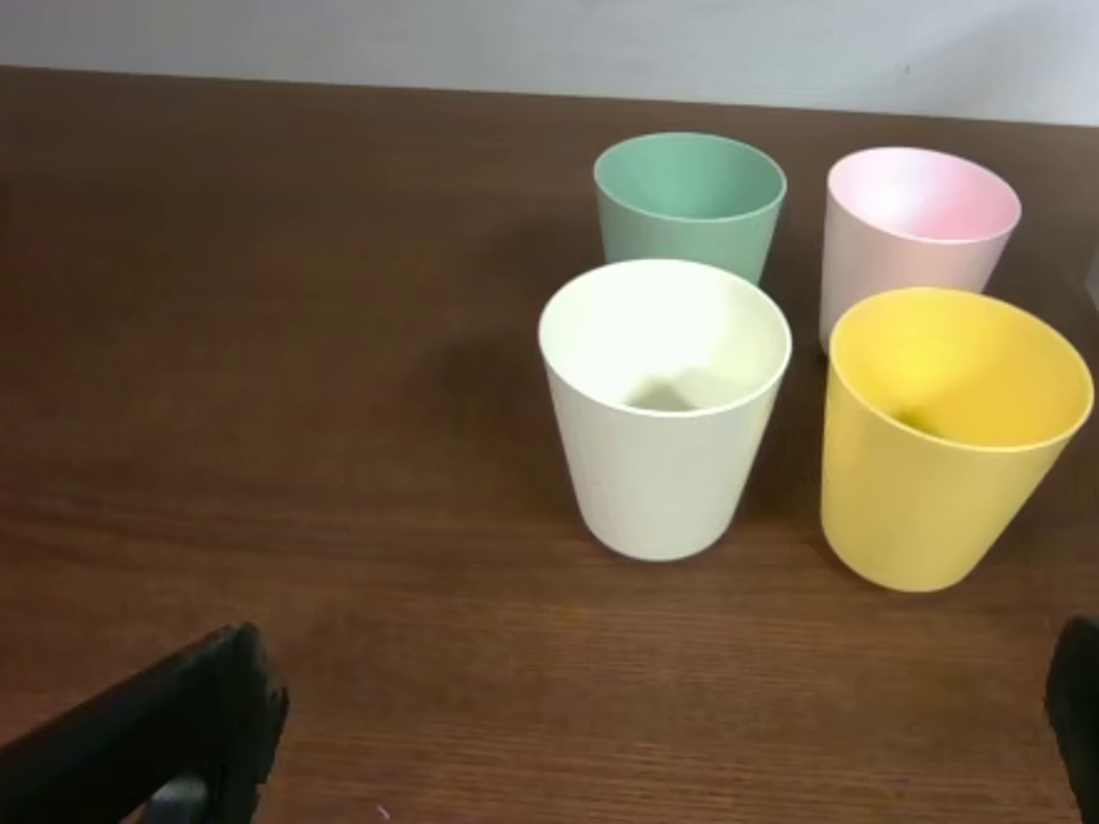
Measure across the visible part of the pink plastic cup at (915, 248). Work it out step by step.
Real size ≈ 6.9 cm
Endpoints: (826, 245), (1000, 252)
Size in the image = √((1000 - 826)² + (252 - 245)²) = 174 px
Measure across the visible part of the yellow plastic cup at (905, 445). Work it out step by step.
Real size ≈ 10.1 cm
Endpoints: (832, 545), (1011, 304)
Size in the image = √((1011 - 832)² + (545 - 304)²) = 300 px
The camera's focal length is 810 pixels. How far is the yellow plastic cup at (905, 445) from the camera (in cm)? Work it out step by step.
Distance from the camera = focal length × real size / size in the image = 810 × 10.1 / 300 = 27.3 cm
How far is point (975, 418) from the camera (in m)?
0.288
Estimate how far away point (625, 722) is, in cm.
24.4
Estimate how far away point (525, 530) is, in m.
0.297
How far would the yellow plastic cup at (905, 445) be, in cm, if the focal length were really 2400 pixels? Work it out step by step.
Distance from the camera = focal length × real size / size in the image = 2400 × 10.1 / 300 = 80.8 cm
